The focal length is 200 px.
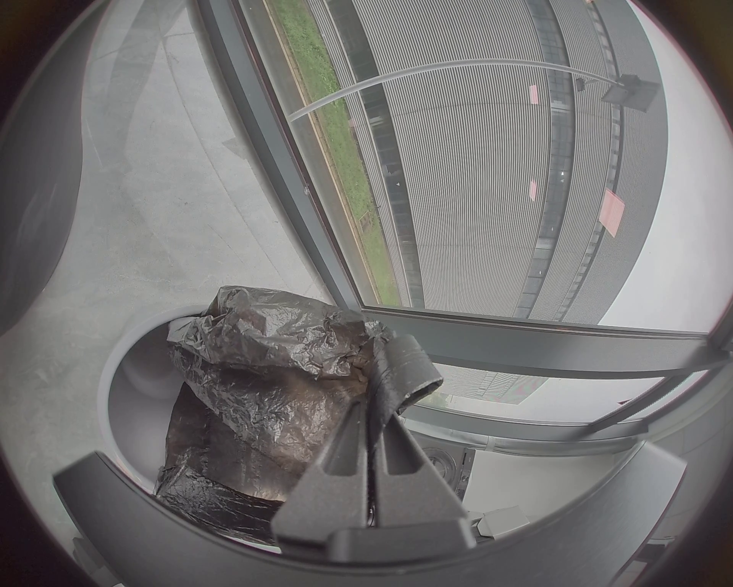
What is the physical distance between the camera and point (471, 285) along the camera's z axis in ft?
1.907

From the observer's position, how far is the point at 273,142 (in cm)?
36.8

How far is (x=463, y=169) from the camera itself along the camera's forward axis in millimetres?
365

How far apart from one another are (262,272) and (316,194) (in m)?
0.263

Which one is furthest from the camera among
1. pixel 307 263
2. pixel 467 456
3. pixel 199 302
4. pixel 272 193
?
pixel 467 456

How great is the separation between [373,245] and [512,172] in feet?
1.420

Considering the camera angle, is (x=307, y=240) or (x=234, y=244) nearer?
(x=234, y=244)

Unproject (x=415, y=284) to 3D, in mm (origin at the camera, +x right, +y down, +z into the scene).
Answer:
(170, -37, 673)

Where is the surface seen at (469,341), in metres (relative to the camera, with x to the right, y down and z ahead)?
(0.345, 0.153, 0.610)

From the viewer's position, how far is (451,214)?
1.492 feet

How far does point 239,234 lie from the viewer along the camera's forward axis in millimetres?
385

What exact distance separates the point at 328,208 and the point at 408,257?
0.284 m

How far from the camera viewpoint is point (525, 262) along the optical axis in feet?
1.472

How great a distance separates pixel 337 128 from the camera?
1.264 feet

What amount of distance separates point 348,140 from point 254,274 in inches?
15.54

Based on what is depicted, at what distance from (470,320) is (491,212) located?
0.389 m

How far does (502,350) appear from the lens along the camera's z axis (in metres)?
0.549

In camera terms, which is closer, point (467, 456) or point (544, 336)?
point (544, 336)

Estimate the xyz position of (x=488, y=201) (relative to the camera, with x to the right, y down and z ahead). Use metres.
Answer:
(0.285, -0.220, 0.393)

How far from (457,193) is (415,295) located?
38.7 centimetres

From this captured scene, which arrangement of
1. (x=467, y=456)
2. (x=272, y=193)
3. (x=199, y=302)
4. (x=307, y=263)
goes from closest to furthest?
(x=199, y=302)
(x=272, y=193)
(x=307, y=263)
(x=467, y=456)

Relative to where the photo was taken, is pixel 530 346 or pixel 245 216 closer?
pixel 245 216

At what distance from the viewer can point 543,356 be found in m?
0.482
